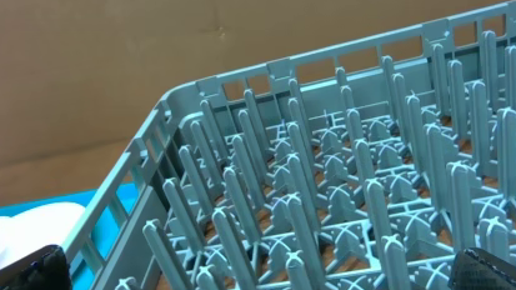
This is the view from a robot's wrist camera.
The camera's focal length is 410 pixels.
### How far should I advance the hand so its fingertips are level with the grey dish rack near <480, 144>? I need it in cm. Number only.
24.6

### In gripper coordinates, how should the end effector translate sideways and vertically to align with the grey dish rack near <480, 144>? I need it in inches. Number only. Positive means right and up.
(+7.6, -3.8)

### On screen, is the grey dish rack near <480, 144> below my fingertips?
no

